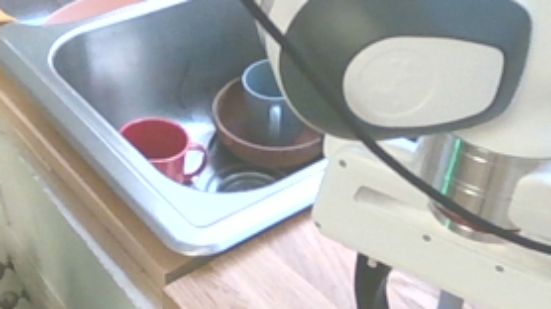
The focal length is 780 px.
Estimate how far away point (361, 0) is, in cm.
31.9
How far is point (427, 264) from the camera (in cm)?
47.1
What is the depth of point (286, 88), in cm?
34.7
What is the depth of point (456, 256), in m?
0.456
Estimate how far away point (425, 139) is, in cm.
41.8
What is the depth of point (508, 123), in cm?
37.4
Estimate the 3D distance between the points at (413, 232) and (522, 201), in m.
0.089
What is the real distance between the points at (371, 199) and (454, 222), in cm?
6.1
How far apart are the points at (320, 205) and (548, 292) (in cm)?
14.3
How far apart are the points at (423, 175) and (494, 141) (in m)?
0.054
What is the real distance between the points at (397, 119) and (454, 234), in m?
0.140
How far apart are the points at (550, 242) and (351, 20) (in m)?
0.176
